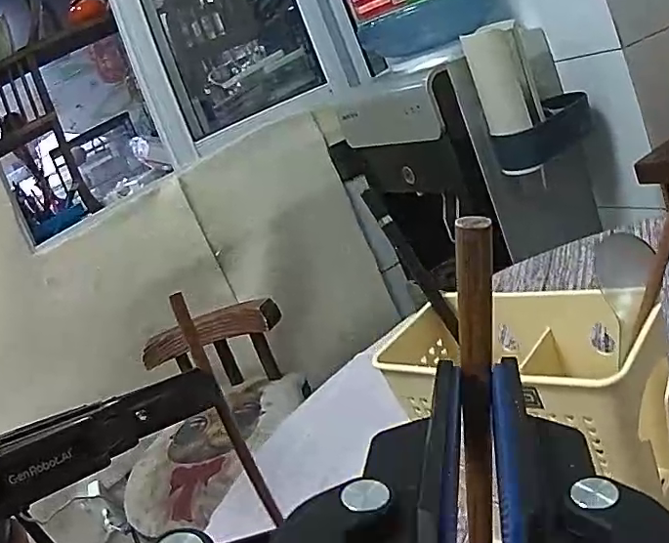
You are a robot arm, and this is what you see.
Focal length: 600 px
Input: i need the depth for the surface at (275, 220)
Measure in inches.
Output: 45.5 inches
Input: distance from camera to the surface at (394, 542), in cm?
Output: 7.9 centimetres
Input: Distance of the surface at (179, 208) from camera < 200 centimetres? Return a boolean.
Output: True
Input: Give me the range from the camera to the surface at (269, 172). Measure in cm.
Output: 114.3 centimetres
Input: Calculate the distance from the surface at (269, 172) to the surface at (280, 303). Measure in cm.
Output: 25.2 centimetres
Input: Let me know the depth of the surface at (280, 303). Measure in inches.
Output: 46.3 inches
